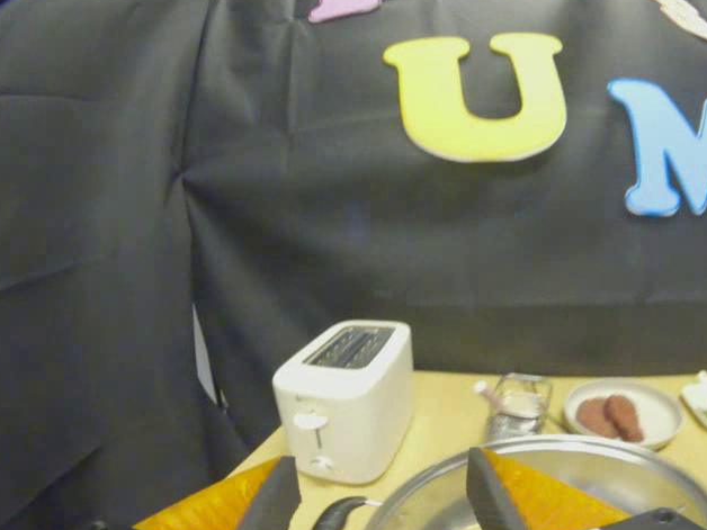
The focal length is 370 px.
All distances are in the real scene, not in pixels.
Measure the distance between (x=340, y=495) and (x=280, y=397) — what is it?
16.5 centimetres

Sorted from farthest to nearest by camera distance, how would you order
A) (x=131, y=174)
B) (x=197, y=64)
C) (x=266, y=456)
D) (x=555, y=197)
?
(x=197, y=64), (x=131, y=174), (x=555, y=197), (x=266, y=456)

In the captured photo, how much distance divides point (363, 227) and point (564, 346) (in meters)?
0.452

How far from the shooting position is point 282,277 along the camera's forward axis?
73.8 centimetres

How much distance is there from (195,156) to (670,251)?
100.8 centimetres

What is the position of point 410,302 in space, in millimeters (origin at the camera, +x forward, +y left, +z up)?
(654, -105, -77)

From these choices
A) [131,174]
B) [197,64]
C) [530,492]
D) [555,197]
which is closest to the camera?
[530,492]

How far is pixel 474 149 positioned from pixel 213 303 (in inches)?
25.79

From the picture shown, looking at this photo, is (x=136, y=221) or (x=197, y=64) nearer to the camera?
(x=136, y=221)

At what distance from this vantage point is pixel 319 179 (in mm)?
678

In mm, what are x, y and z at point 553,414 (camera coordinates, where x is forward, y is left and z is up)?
(466, -322, -265)

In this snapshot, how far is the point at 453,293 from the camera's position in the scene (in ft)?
2.048

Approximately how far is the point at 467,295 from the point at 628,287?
304 millimetres

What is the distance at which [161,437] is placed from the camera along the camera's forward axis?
59.5 centimetres

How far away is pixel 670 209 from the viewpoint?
1.472 ft

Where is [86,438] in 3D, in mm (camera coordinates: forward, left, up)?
(443, 495, -332)

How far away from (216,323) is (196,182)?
378 mm

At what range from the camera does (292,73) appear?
0.680 metres

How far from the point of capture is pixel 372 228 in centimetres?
65.7

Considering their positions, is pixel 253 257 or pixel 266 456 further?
pixel 253 257

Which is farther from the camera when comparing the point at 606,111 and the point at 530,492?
the point at 606,111

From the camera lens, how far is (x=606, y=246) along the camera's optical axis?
0.509m

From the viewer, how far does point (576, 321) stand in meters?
0.549
